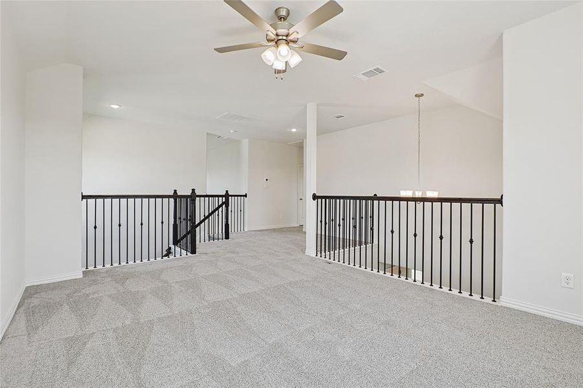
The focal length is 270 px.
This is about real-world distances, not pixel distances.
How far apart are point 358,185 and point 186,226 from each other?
4.05 metres

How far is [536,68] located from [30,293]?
5.44 meters

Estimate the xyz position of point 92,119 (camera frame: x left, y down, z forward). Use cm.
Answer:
(424, -158, 584)

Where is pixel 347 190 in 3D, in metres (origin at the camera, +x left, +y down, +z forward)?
(-1.44, -0.09, 7.04)

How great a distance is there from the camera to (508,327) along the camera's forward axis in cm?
219

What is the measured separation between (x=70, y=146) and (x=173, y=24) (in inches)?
81.0

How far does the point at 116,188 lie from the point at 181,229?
1.81 meters

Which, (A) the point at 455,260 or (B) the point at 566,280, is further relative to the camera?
(A) the point at 455,260

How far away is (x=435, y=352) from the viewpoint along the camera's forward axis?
72.3 inches

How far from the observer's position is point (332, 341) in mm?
1970

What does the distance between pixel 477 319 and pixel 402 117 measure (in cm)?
450

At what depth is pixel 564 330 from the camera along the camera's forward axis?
2.16 m

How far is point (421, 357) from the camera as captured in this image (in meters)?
1.79

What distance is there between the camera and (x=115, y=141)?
19.9 feet

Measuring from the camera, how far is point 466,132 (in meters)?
4.92

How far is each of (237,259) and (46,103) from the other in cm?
315

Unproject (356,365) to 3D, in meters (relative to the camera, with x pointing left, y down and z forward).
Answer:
(-0.40, 1.07, 1.71)

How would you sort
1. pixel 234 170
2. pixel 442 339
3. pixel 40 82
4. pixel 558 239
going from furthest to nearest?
pixel 234 170, pixel 40 82, pixel 558 239, pixel 442 339

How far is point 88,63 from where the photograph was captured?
3365 mm

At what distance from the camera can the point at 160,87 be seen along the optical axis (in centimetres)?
419

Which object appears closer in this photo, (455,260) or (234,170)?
(455,260)

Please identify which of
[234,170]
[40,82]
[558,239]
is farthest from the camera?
[234,170]

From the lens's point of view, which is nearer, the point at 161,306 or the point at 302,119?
the point at 161,306
